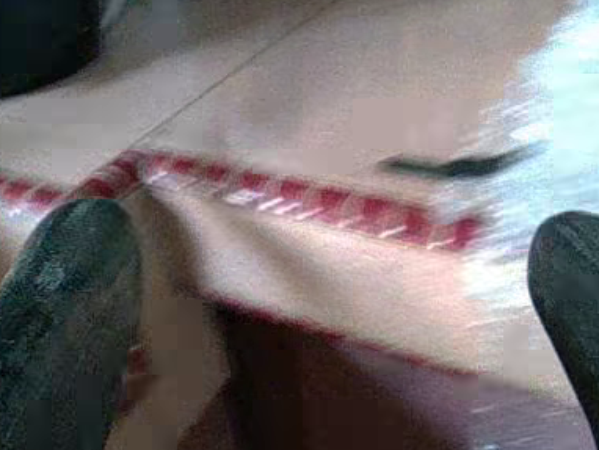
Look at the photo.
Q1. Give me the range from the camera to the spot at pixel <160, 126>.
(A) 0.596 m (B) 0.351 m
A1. (B)

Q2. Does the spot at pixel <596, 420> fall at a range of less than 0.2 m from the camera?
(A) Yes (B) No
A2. (A)

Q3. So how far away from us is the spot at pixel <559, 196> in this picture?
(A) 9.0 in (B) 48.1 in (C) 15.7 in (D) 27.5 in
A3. (A)

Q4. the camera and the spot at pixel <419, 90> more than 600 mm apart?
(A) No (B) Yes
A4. (A)

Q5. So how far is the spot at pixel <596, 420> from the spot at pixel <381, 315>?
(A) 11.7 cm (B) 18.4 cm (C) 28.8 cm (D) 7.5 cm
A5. (B)

